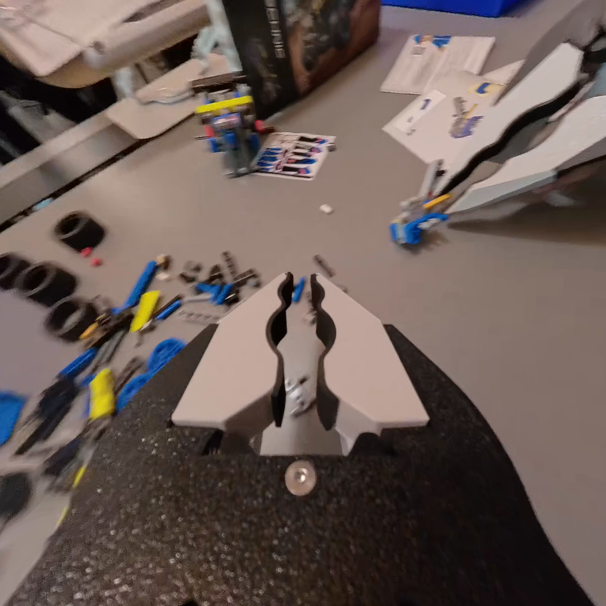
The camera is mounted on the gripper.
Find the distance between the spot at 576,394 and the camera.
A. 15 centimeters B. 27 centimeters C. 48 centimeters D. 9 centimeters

A.

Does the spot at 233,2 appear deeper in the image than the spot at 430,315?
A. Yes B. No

A.

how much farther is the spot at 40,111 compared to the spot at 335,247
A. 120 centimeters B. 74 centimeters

A.

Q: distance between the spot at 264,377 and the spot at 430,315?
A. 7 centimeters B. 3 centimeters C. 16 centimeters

C.

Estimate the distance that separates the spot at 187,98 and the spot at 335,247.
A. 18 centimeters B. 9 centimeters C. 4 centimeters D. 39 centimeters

D.

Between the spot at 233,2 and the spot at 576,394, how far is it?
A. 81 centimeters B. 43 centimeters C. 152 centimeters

B.

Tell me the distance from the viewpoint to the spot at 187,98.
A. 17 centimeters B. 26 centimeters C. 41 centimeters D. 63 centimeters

C.

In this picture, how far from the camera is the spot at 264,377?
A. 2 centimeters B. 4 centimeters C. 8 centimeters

C.

